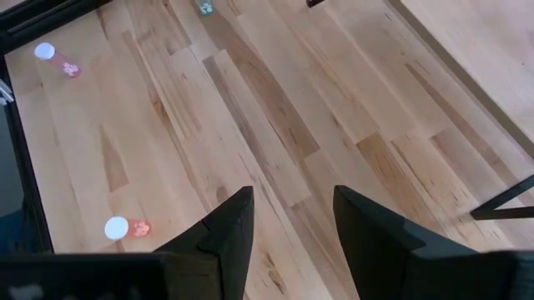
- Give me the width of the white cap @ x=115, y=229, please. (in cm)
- About 2.8 centimetres.
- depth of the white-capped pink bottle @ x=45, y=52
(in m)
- Around 0.400 metres.
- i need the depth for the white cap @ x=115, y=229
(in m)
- Estimated at 0.314 metres.
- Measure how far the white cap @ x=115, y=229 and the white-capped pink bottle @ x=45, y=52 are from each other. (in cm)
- About 29.9 centimetres, straight-line.
